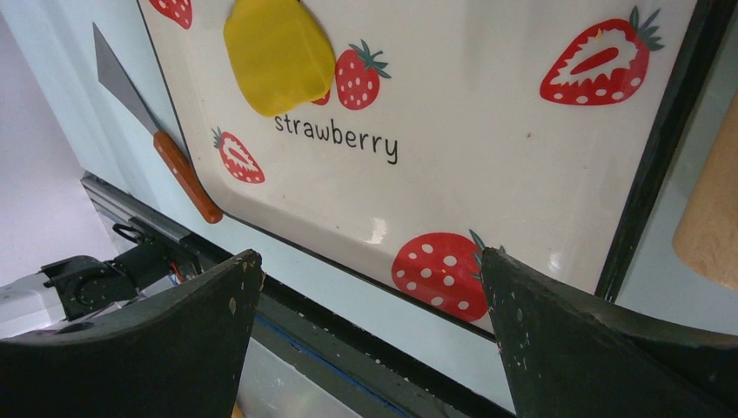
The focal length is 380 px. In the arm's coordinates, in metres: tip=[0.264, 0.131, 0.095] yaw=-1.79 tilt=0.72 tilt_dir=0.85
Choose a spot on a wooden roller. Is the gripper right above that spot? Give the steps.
Wooden roller: pixel (706, 235)
Spot straight below the gripper: (462, 179)
Offset right in the image ~ 0.099 m
Offset up in the image ~ 0.022 m, ignoring height (the point only appears below the landing spot because of the viewpoint)
Image right, in the arm's axes = (cos(yaw), sin(yaw)) = (cos(-1.79), sin(-1.79)) = (-0.217, -0.976)
Image up, in the arm's axes = (-sin(yaw), cos(yaw)) = (0.976, -0.217)
Move = offset right * image right + offset up * image up = 0.099 * (-0.217, -0.976) + 0.022 * (0.976, -0.217) = (0.000, -0.101) m
New position = tip + move = (0.264, 0.131) + (0.000, -0.101) = (0.264, 0.030) m
Length of the move = sqrt(0.000**2 + (-0.101)**2) = 0.101 m
Lined up (within 0.02 m)? 0.101 >= 0.02, so no
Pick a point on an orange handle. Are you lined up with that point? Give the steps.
Orange handle: pixel (175, 160)
Spot straight below the gripper: (462, 179)
Offset right in the image ~ -0.318 m
Offset up in the image ~ -0.074 m, ignoring height (the point only appears above the landing spot because of the viewpoint)
Image right, in the arm's axes = (cos(yaw), sin(yaw)) = (cos(-1.79), sin(-1.79)) = (-0.217, -0.976)
Image up, in the arm's axes = (-sin(yaw), cos(yaw)) = (0.976, -0.217)
Move = offset right * image right + offset up * image up = -0.318 * (-0.217, -0.976) + (-0.074) * (0.976, -0.217) = (-0.003, 0.326) m
New position = tip + move = (0.264, 0.131) + (-0.003, 0.326) = (0.261, 0.457) m
Length of the move = sqrt((-0.003)**2 + 0.326**2) = 0.326 m
Lined up (within 0.02 m)? 0.326 >= 0.02, so no
